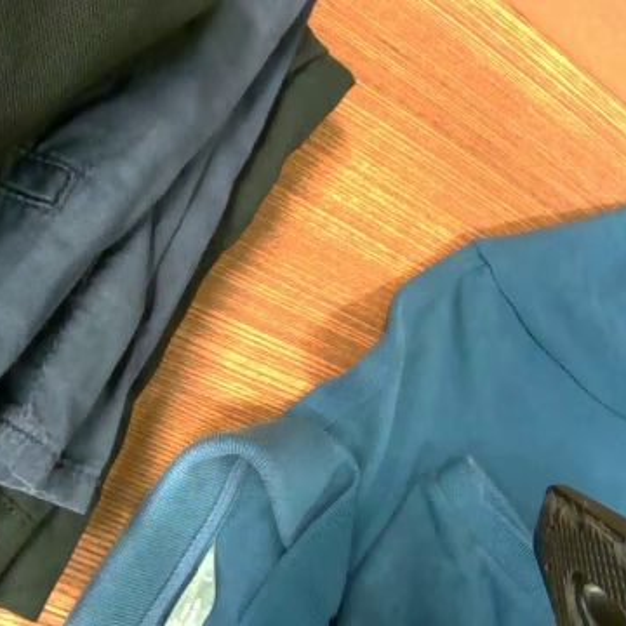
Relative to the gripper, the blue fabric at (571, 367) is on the right.
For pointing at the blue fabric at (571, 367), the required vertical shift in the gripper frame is down.
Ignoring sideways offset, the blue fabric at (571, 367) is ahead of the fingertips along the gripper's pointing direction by 7.8 inches.
